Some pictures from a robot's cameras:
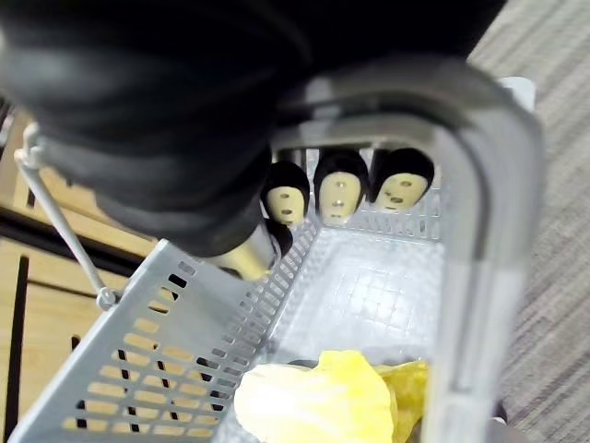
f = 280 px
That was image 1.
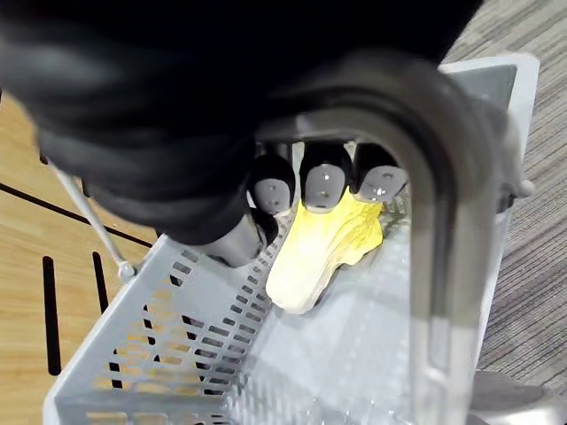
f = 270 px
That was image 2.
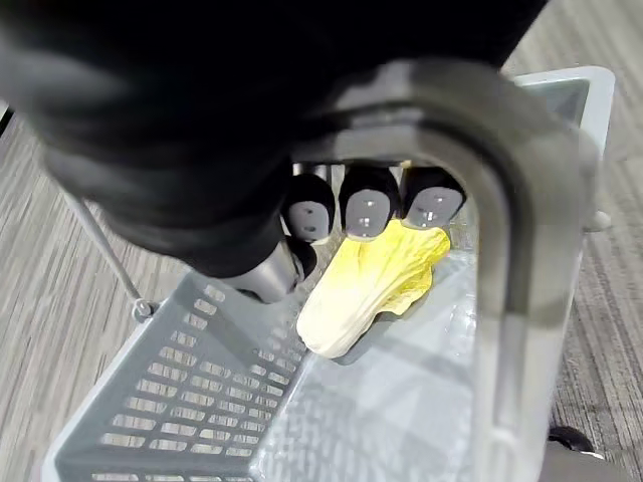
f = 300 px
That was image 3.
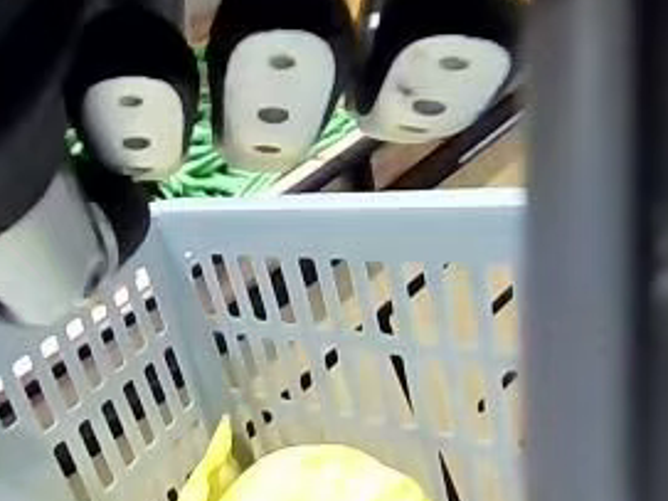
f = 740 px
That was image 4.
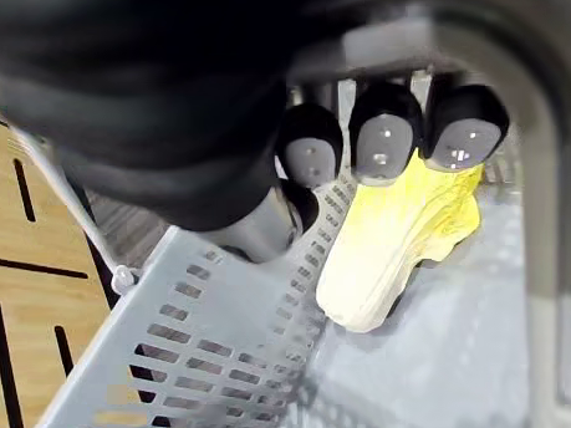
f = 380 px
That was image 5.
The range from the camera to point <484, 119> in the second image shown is 5cm.
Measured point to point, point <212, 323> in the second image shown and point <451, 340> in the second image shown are 27cm apart.
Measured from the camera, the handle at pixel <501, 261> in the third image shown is 6cm away.
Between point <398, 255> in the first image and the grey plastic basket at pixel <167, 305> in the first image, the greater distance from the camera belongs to point <398, 255> in the first image.
